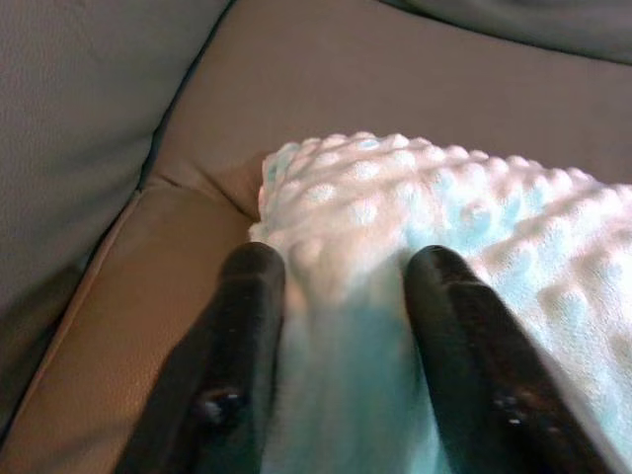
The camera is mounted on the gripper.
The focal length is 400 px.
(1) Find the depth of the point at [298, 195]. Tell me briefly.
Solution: 13.3 centimeters, roughly.
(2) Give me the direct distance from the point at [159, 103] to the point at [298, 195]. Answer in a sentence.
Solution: They're about 14.8 centimeters apart.
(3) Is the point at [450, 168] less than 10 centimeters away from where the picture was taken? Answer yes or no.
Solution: No
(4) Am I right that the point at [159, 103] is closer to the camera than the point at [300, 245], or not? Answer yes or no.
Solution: No
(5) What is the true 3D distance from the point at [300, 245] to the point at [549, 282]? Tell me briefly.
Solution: ~6.7 centimeters
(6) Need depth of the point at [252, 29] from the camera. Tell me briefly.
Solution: 31.3 centimeters, roughly.
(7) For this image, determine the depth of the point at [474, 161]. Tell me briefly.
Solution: 15.0 centimeters.
